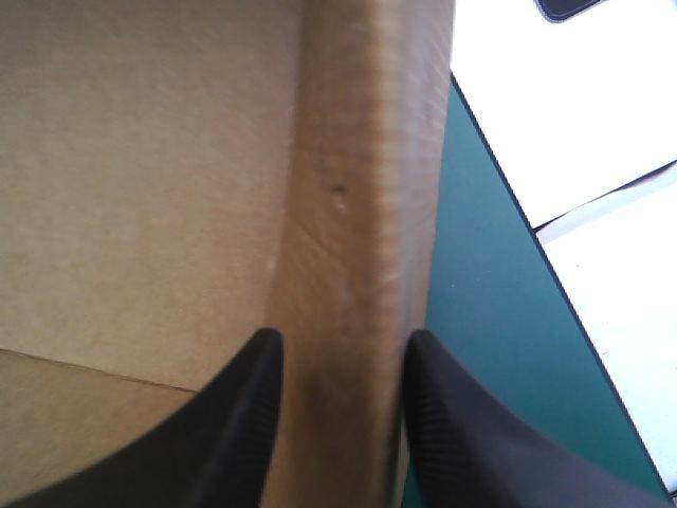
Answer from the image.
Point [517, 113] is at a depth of 28.2 centimetres.
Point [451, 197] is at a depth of 27.4 centimetres.
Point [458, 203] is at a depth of 27.4 centimetres.
